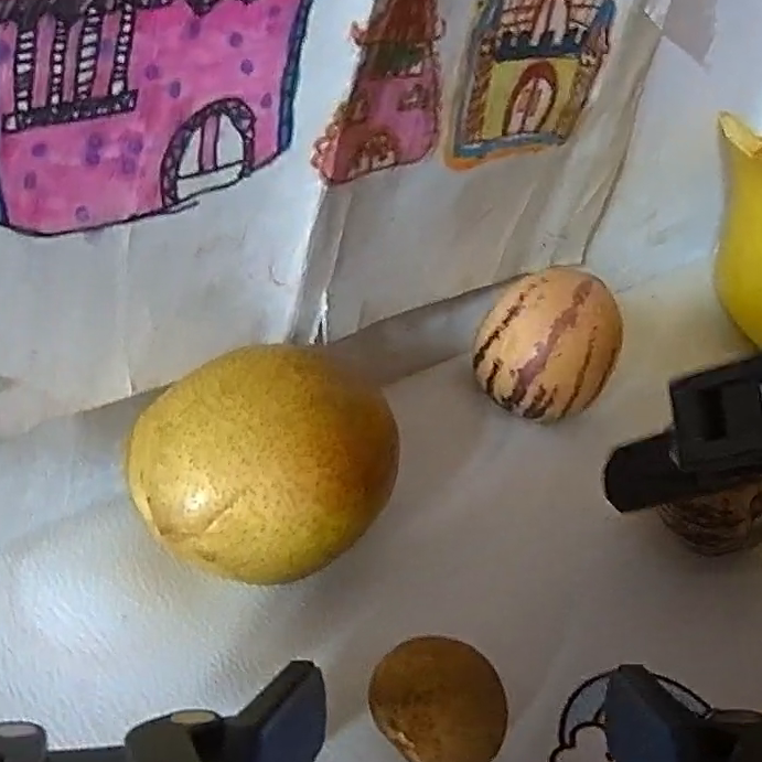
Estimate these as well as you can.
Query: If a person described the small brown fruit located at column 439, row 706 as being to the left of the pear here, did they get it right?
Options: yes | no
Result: no
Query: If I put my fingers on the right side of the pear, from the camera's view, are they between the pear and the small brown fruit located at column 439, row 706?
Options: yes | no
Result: yes
